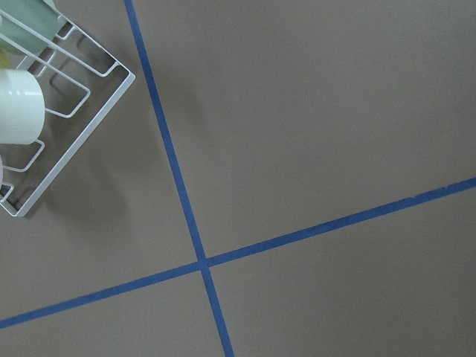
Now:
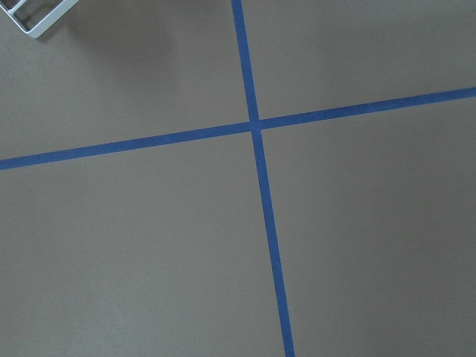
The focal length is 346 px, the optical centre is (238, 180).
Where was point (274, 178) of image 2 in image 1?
[227, 312]
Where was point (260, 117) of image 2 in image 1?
[207, 256]
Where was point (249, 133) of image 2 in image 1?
[199, 272]
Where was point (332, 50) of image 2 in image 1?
[261, 187]
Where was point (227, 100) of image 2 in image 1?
[176, 244]
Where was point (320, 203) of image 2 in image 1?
[274, 331]
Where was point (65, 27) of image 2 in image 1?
[43, 203]
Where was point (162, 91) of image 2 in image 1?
[122, 245]
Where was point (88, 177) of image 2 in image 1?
[69, 327]
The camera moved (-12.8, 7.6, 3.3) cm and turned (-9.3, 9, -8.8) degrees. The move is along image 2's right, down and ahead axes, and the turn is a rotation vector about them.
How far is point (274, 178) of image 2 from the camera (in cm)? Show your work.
In image 1: (227, 312)
Lens distortion: small
Corrected for the turn = (227, 312) rotated by (9.3, -9, 8.8) degrees = (158, 246)
Parallax in x = 158 - 274 = -116 px
Pixels from centre = 158 - 238 = -80 px
Depth = (focal length · move right - pixels from centre · move ahead) / parallax = (346 · (-12.8) - (-80) · 3.3) / (-116) = (-4428.8 - (-264)) / (-116) = -4164.8 / (-116) = 35.9 cm
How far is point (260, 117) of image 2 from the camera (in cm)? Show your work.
In image 1: (207, 256)
Lens distortion: small
Corrected for the turn = (207, 256) rotated by (9.3, -9, 8.8) degrees = (145, 190)
Parallax in x = 145 - 260 = -115 px
Pixels from centre = 145 - 238 = -93 px
Depth = (focal length · move right - pixels from centre · move ahead) / parallax = (346 · (-12.8) - (-93) · 3.3) / (-115) = (-4428.8 - (-306.9)) / (-115) = -4121.9 / (-115) = 35.8 cm
